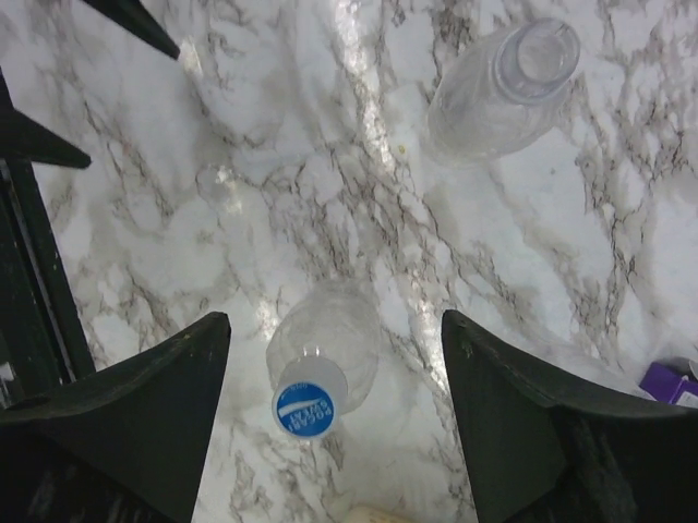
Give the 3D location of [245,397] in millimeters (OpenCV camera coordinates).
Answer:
(-100, 126, 404)

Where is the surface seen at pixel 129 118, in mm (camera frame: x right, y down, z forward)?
(-199, -130, 379)

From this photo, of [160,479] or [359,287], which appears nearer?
[160,479]

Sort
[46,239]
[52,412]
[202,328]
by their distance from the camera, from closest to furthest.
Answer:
[52,412] → [202,328] → [46,239]

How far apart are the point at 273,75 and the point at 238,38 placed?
1.72 inches

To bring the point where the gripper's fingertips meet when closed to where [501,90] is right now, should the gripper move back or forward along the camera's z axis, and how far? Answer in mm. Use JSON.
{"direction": "forward", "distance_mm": 33}

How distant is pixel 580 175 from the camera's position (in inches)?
14.38

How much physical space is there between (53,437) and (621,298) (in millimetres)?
422

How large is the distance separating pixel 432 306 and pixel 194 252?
22.1cm

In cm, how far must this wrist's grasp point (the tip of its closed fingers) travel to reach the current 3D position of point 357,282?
23.7

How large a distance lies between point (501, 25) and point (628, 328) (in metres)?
0.286

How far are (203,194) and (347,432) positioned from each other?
0.257 m

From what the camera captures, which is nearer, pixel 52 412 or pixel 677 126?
pixel 52 412

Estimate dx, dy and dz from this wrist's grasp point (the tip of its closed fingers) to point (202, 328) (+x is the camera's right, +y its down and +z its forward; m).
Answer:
(-0.038, -0.001, -0.024)

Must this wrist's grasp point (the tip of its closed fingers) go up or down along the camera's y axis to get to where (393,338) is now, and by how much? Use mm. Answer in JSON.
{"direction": "down", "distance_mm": 48}

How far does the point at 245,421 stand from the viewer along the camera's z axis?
0.407 meters

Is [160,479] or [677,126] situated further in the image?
[677,126]

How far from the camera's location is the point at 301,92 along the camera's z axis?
36.9 cm

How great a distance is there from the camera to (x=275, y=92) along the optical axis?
37.0 centimetres

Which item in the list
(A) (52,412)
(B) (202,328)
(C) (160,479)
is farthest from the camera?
(B) (202,328)

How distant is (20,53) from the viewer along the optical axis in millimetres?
378

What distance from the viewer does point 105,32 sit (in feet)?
1.220

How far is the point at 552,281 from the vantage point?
0.377 meters

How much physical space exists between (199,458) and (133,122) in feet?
1.156

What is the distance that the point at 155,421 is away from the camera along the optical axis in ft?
0.307

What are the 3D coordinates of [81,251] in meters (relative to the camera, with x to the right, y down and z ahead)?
(-0.253, -0.012, 0.396)

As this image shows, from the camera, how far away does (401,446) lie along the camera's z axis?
1.320ft
